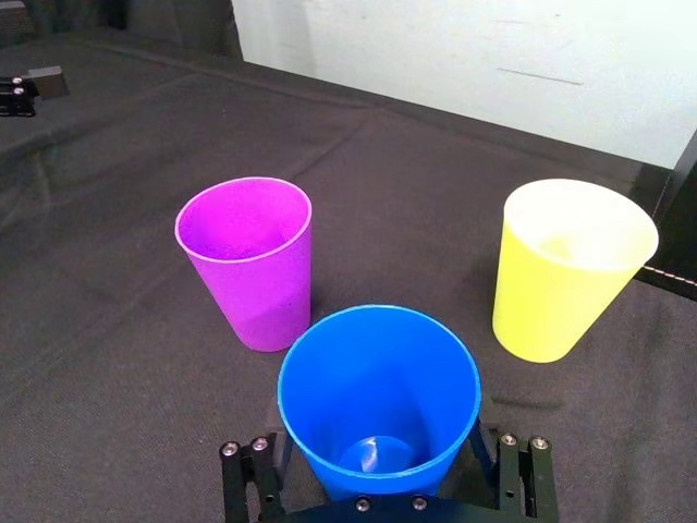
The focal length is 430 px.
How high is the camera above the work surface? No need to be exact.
20 centimetres

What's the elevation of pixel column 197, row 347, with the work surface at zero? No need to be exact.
0 centimetres

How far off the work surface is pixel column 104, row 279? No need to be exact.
0 centimetres

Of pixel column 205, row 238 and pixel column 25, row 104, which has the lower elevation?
pixel column 205, row 238

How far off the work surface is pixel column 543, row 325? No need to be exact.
4 centimetres

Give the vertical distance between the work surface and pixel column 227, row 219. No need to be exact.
6 centimetres

